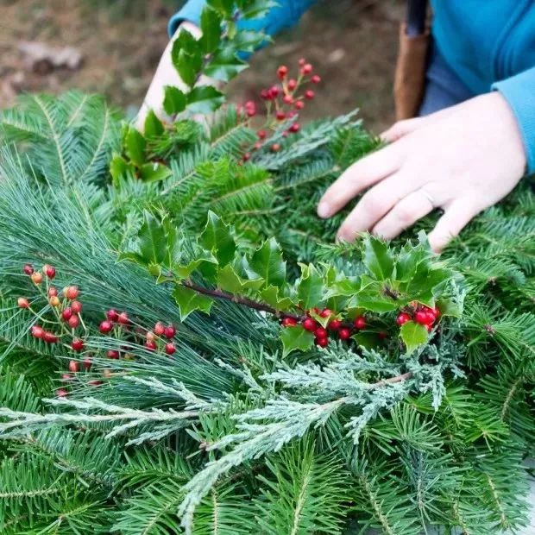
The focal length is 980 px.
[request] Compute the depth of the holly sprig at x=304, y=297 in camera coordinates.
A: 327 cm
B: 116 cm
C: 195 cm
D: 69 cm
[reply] D
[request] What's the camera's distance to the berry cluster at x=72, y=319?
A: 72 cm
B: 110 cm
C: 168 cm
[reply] A
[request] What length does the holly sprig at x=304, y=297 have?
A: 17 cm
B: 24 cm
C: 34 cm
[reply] B
